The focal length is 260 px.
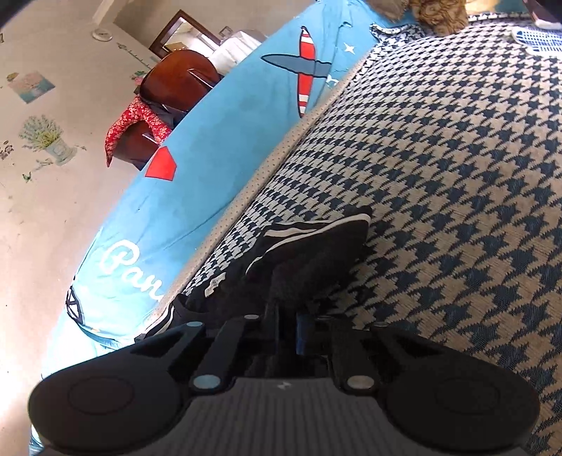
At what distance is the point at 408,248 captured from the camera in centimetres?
16.8

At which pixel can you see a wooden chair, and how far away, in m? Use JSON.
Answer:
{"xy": [176, 84], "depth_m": 0.877}

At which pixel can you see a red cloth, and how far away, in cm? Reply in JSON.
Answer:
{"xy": [137, 119], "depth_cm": 96.1}

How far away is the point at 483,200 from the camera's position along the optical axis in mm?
135

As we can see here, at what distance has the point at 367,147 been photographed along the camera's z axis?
0.839 ft

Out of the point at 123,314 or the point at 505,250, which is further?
the point at 123,314

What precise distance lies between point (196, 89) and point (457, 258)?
1121mm

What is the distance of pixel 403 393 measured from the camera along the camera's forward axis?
4.9 centimetres

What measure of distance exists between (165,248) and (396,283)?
0.363 metres

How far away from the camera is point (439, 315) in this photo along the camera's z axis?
0.416 ft

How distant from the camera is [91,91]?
131.0cm

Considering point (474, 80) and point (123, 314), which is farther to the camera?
point (123, 314)

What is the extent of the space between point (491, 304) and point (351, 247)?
4.03 inches

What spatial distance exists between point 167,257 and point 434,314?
0.393m

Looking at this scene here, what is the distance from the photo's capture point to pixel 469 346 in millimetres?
103

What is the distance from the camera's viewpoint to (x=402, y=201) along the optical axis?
0.628 feet

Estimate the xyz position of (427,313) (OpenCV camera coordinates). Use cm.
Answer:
(8.5, 4.1, 13.4)

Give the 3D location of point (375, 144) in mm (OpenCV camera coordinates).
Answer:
(97, -104, 250)

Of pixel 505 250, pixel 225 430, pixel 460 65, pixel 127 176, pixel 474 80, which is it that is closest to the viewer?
pixel 225 430
